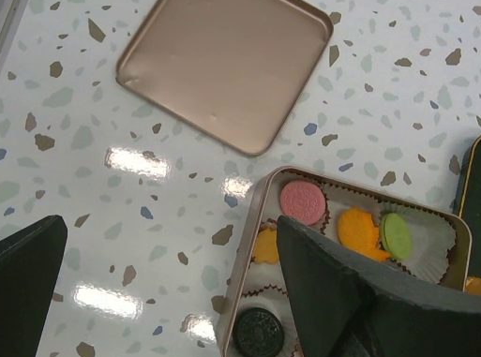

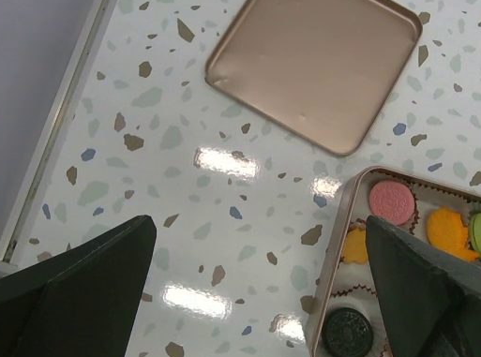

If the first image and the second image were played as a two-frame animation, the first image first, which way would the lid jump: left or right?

right

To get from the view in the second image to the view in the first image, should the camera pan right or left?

right

